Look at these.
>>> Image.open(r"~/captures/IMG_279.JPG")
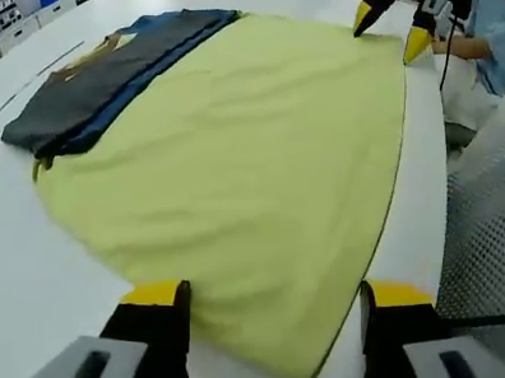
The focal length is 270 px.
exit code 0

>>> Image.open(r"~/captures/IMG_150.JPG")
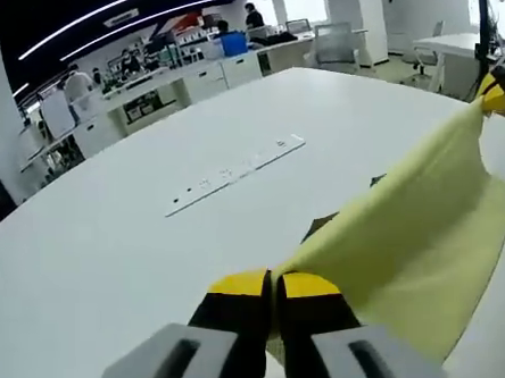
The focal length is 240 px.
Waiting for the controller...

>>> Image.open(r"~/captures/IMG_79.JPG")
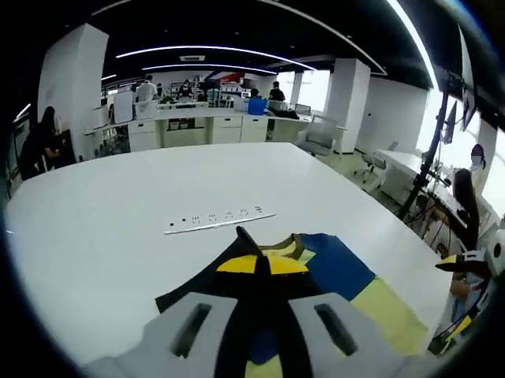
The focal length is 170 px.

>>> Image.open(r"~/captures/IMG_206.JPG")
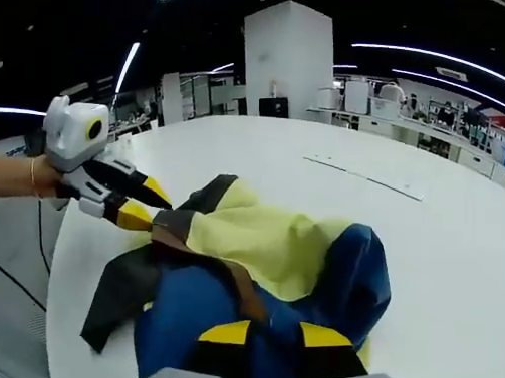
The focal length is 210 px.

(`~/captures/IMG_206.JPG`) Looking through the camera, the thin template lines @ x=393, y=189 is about 12.9 inches away.
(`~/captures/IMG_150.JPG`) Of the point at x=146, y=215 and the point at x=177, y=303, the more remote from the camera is the point at x=146, y=215.
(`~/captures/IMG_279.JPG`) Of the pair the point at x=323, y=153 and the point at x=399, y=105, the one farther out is the point at x=399, y=105.
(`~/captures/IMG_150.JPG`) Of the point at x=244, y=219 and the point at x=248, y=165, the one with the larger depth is the point at x=248, y=165.
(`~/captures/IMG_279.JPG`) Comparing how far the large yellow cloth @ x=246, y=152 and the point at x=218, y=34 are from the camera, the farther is the point at x=218, y=34.
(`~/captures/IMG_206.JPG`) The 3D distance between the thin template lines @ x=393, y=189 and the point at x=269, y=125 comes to 28.4 inches.
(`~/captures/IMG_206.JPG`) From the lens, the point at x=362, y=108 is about 80.6 inches away.
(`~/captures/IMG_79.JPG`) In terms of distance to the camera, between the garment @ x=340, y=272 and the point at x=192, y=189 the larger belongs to the point at x=192, y=189.
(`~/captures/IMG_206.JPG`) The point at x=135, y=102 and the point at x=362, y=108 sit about 226.7 inches from each other.
